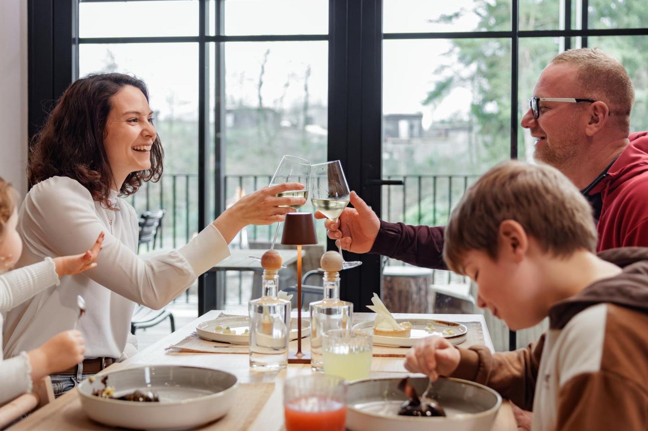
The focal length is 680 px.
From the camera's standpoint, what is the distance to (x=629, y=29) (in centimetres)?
278

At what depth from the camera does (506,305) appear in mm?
1042

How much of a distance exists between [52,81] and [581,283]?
262 centimetres

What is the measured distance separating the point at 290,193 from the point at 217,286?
1482 mm

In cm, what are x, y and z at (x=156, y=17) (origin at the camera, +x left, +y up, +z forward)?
(74, 87, 298)

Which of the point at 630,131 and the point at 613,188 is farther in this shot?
the point at 630,131

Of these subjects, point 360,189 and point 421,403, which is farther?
point 360,189

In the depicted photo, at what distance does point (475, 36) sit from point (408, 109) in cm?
40

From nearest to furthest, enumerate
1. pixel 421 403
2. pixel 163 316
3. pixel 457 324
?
1. pixel 421 403
2. pixel 457 324
3. pixel 163 316

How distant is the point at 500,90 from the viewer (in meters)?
2.84

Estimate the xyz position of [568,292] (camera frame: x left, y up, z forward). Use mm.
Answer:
(-362, -115, 1009)

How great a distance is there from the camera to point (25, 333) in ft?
5.73

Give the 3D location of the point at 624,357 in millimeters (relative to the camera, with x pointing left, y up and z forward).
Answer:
(-370, -175, 837)

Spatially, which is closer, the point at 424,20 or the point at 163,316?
the point at 424,20

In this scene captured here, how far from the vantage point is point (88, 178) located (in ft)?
6.39

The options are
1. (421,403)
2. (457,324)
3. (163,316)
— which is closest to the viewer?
(421,403)

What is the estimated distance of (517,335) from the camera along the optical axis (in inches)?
115

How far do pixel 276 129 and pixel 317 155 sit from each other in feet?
0.81

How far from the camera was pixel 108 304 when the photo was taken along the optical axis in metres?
1.89

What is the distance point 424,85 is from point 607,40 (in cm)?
75

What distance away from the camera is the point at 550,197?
99cm

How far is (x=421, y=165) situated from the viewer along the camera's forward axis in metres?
2.94

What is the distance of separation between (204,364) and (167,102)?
5.96 feet
